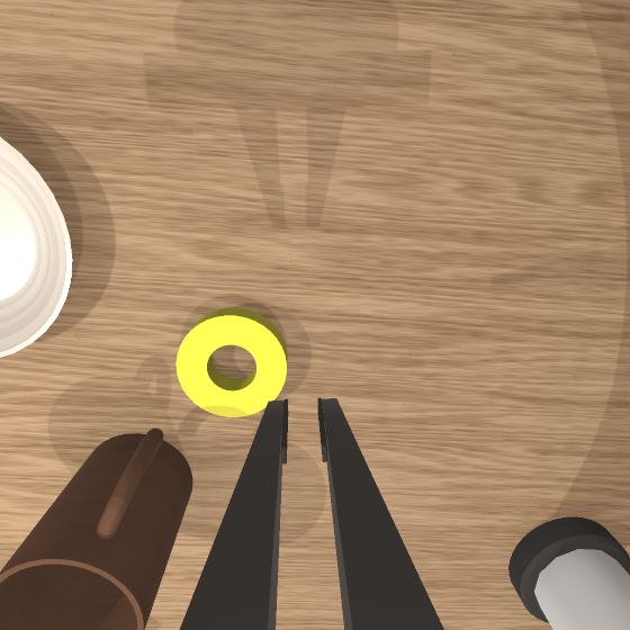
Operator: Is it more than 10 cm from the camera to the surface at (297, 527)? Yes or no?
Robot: yes
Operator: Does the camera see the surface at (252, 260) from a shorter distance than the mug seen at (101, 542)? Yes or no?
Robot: no
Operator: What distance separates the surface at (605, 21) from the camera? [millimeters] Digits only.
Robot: 252
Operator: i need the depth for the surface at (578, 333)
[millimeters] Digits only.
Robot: 305
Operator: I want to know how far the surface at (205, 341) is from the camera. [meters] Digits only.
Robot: 0.275
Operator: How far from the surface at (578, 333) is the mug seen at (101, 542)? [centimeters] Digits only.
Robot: 32.2
